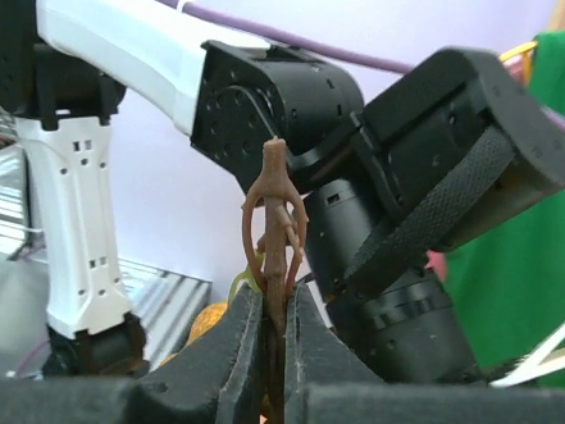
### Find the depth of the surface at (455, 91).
About 0.185 m

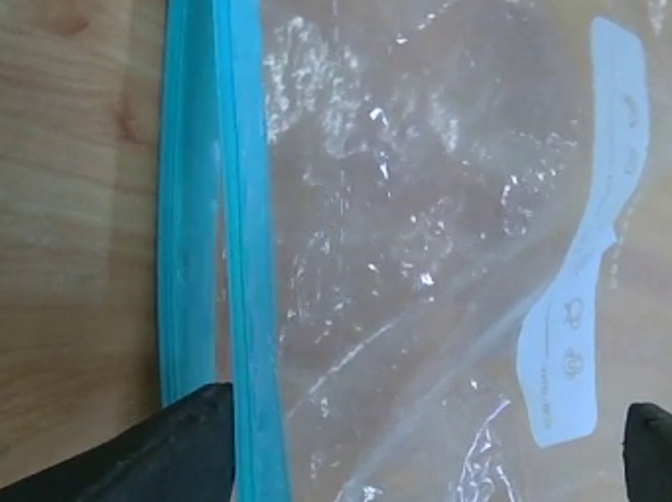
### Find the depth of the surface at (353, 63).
About 0.196 m

